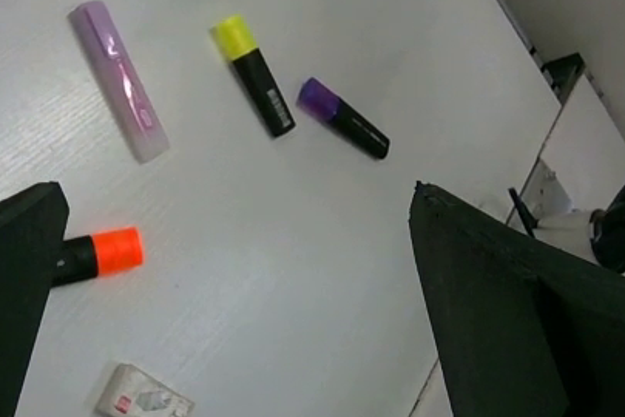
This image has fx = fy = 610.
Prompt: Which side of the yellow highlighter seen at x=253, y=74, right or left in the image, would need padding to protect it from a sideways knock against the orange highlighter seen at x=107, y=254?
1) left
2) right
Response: 1) left

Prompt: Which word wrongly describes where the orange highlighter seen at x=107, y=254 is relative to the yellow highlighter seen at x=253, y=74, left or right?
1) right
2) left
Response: 1) right

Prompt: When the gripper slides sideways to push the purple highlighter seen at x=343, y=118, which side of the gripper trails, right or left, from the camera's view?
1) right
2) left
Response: 2) left

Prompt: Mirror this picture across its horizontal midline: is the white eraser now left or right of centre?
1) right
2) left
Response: 2) left

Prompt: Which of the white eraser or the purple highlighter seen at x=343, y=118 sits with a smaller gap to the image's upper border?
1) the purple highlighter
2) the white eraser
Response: 1) the purple highlighter

